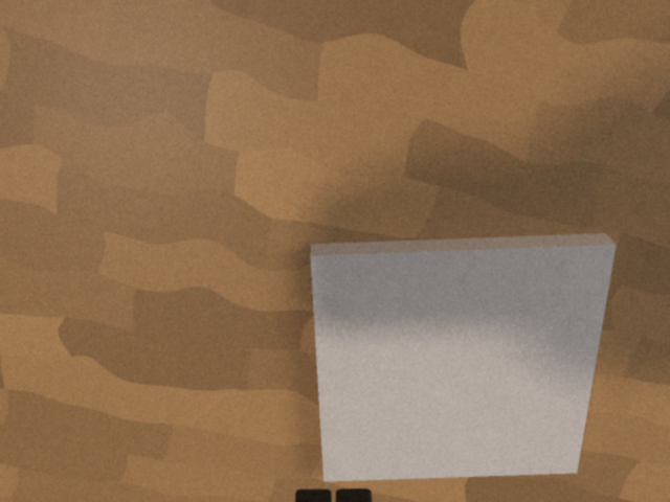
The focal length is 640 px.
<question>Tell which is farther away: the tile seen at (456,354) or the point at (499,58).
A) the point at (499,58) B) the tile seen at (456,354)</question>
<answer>B)</answer>
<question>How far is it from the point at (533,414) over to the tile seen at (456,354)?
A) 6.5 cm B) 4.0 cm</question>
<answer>B)</answer>
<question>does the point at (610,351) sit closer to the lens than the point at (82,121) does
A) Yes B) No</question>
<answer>B)</answer>
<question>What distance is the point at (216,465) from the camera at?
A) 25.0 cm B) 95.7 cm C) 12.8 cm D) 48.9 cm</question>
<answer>A)</answer>
